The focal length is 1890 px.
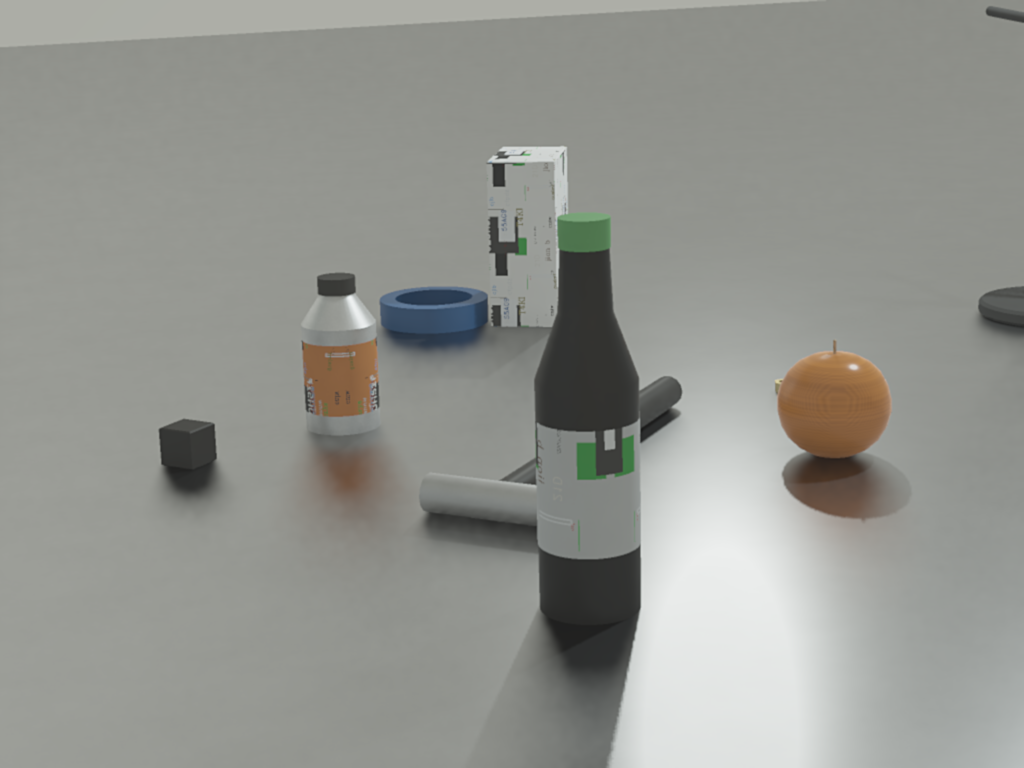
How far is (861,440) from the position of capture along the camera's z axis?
4.454 ft

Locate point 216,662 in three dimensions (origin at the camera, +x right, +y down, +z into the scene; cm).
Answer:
(-16.3, 15.4, 104.6)

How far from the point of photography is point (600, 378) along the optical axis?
105.1 centimetres

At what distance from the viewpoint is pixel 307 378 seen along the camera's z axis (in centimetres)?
148.2

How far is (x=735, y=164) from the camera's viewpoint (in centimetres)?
285.0

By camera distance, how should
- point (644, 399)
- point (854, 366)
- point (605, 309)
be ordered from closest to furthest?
point (605, 309)
point (854, 366)
point (644, 399)

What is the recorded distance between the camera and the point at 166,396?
1.610m

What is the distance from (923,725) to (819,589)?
19.3 cm

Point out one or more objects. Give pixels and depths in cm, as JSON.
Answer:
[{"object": "block", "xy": [187, 444], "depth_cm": 139.5}]

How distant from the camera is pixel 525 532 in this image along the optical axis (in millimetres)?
1244

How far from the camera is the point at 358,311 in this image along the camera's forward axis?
4.826ft

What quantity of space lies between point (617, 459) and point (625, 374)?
1.89 inches

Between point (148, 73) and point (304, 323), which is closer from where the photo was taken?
point (304, 323)

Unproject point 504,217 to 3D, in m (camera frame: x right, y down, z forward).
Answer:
(-0.007, -0.158, 1.802)

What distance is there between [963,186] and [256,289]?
106.1 centimetres

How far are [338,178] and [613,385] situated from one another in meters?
1.821

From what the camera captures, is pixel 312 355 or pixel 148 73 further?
pixel 148 73

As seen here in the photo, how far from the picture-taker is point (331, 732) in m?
0.955
